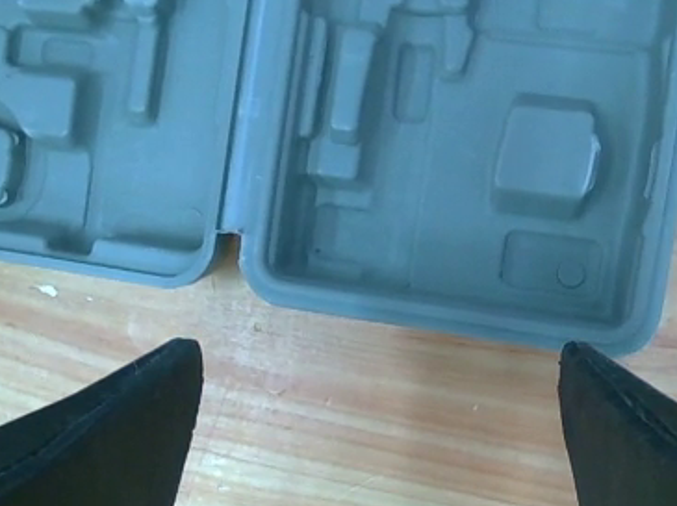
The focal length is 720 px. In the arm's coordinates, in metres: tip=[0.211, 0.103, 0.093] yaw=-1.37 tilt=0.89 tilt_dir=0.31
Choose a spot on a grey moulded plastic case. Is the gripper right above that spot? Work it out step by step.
Grey moulded plastic case: pixel (395, 56)
Spot straight below the gripper: (413, 336)
Gap right in the image: about -0.006 m
Gap up in the image: about 0.085 m
Image right, in the arm's axes = (cos(yaw), sin(yaw)) = (cos(-1.37), sin(-1.37)) = (0.199, -0.980)
Image up, in the arm's axes = (-sin(yaw), cos(yaw)) = (0.980, 0.199)
Move = gap right * image right + gap up * image up = -0.006 * (0.199, -0.980) + 0.085 * (0.980, 0.199) = (0.082, 0.023) m
New position = tip + move = (0.211, 0.103) + (0.082, 0.023) = (0.293, 0.126) m
Length of the move = sqrt(0.082^2 + 0.023^2) = 0.085 m
Lined up (within 0.02 m)? 0.085 >= 0.02, so no
